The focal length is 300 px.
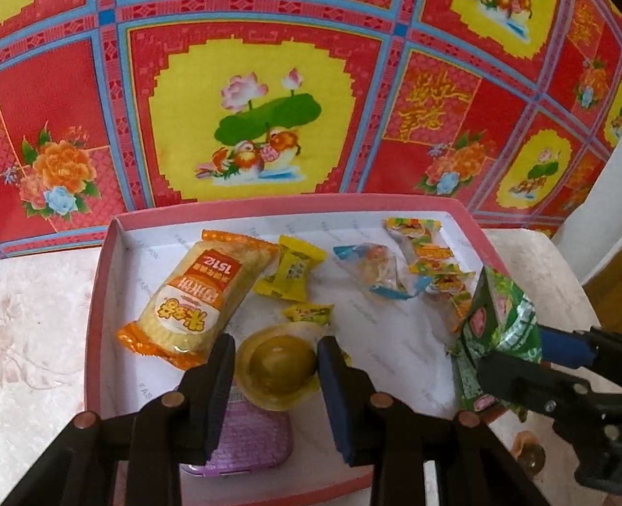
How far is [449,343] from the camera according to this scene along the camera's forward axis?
0.591 ft

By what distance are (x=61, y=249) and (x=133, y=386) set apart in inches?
5.14

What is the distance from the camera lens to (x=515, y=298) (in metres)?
0.115

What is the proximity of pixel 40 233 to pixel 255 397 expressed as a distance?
0.195m

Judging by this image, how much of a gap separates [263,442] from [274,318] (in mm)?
75

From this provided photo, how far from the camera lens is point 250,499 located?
106mm

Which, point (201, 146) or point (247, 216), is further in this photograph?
point (247, 216)

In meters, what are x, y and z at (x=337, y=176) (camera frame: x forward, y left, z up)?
(0.201, -0.019, 0.053)

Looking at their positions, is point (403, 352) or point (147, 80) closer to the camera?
point (147, 80)

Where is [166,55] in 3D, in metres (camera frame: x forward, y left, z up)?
(0.106, 0.065, 0.096)

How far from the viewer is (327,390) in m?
0.099

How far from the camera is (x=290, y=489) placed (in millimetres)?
113

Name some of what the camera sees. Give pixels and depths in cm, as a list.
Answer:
- round yellow snack cup (280, 364): 11.1 cm
- white marbled table (27, 372): 10.7 cm
- red flowered cloth (236, 79): 13.0 cm
- orange cake pack (193, 299): 14.5 cm
- purple pack (236, 440): 11.1 cm
- pink tray (94, 323): 11.8 cm

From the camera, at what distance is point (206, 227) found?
0.192 meters

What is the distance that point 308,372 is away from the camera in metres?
0.114

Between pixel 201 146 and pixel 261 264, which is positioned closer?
pixel 201 146

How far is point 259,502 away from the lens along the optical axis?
89mm

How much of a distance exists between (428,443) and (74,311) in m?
0.201
